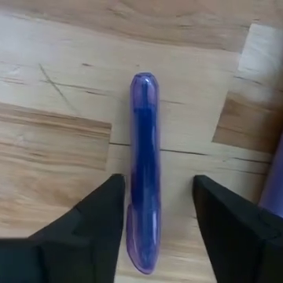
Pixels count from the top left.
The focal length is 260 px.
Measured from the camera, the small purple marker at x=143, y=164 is 8.8 centimetres away.
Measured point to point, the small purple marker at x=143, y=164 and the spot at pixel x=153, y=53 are 3.7 centimetres apart.
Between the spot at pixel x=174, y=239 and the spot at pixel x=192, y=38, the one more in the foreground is the spot at pixel x=192, y=38.
